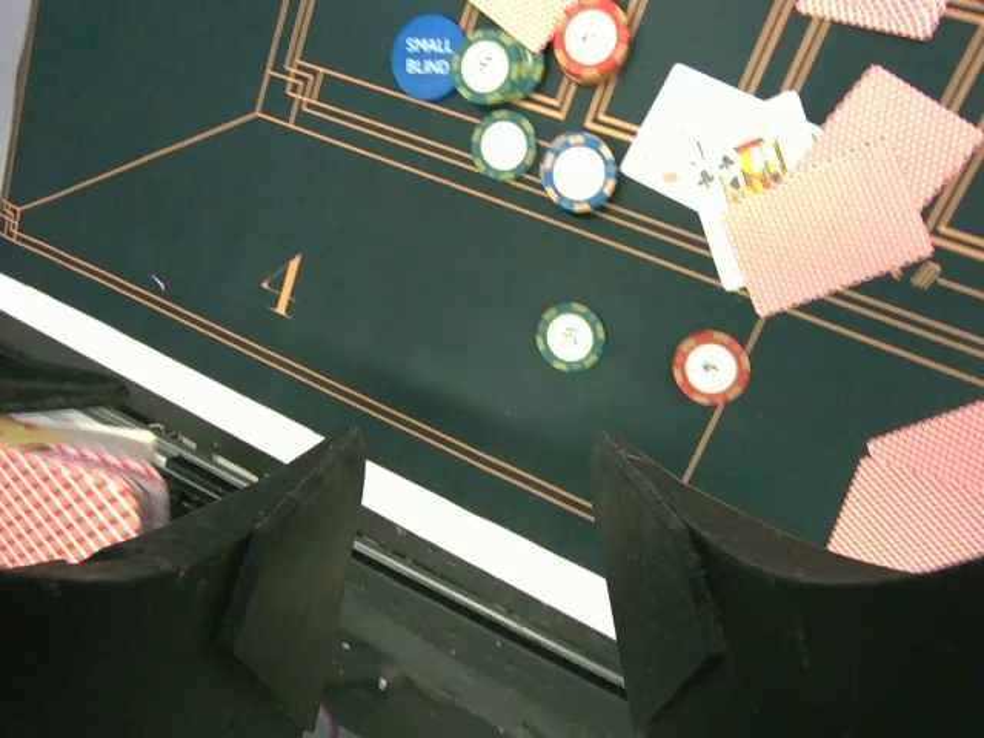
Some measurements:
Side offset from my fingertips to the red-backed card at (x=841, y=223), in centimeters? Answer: 18.6 right
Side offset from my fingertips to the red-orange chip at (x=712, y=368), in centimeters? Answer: 12.7 right
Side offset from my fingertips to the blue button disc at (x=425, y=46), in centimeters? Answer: 3.5 left
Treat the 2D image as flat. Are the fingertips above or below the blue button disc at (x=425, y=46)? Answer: below
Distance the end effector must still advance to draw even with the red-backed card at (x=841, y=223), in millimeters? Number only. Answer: 176
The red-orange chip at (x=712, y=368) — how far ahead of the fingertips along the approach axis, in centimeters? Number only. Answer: 13.3
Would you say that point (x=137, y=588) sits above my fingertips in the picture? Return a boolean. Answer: false
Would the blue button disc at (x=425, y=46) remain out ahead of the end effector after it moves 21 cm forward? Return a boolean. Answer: true
